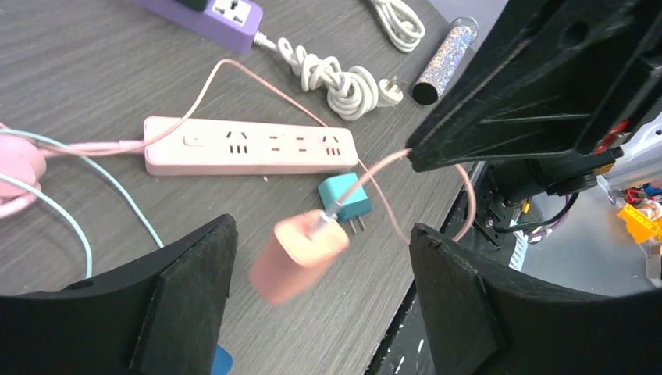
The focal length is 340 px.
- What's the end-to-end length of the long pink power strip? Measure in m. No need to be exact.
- Physically, the long pink power strip is about 0.20 m in length.
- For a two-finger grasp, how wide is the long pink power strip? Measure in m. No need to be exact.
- Width-wise, the long pink power strip comes in at 0.05 m.
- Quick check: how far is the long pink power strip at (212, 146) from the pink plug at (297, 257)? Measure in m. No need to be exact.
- Measured in 3D, the distance from the long pink power strip at (212, 146) to the pink plug at (297, 257) is 0.17 m.
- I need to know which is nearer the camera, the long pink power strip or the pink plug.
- Depth-wise, of the long pink power strip and the pink plug, the nearer is the pink plug.
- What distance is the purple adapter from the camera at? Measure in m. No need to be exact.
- The depth at the purple adapter is 0.35 m.
